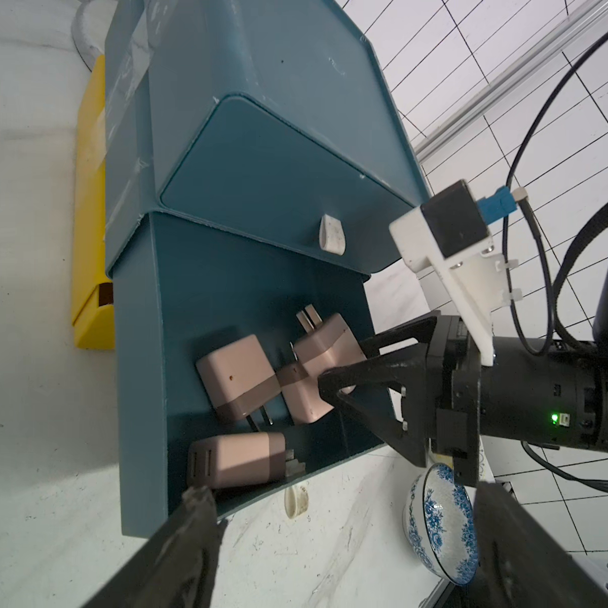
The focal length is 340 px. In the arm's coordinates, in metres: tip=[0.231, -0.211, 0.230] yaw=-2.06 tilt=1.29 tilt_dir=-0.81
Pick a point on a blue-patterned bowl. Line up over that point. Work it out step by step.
Blue-patterned bowl: pixel (440, 528)
Where the gripper would land: (79, 551)
Offset right in the picture: about 0.005 m
Offset up in the picture: about -0.009 m, after correcting for the viewing angle (in raw pixels, the point is above the landing spot)
Picture right, in the arm's axes = (cos(yaw), sin(yaw)) = (cos(-2.06), sin(-2.06)) = (-0.470, -0.883)
Picture up, in the arm's axes = (-sin(yaw), cos(yaw)) = (0.883, -0.470)
Move = offset right * picture right + offset up * picture up = 0.005 * (-0.470, -0.883) + (-0.009) * (0.883, -0.470) = (-0.010, 0.000) m
Target = tip + move = (0.231, -0.211) + (-0.010, 0.000) = (0.221, -0.211) m
Distance to move = sqrt((-0.010)^2 + 0.000^2) = 0.010 m
Lined up already (within 0.02 m)? 0.010 < 0.02, so yes
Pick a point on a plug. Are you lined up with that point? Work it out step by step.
Plug: pixel (247, 459)
Where the gripper would land: (79, 551)
Offset right in the picture: about 0.032 m
Offset up in the picture: about 0.034 m
Picture right, in the arm's axes = (cos(yaw), sin(yaw)) = (cos(-2.06), sin(-2.06)) = (-0.470, -0.883)
Picture up, in the arm's axes = (-sin(yaw), cos(yaw)) = (0.883, -0.470)
Move = offset right * picture right + offset up * picture up = 0.032 * (-0.470, -0.883) + 0.034 * (0.883, -0.470) = (0.015, -0.044) m
Target = tip + move = (0.231, -0.211) + (0.015, -0.044) = (0.246, -0.255) m
Distance to move = sqrt(0.015^2 + (-0.044)^2) = 0.046 m
Lined up (within 0.02 m)? 0.046 >= 0.02, so no
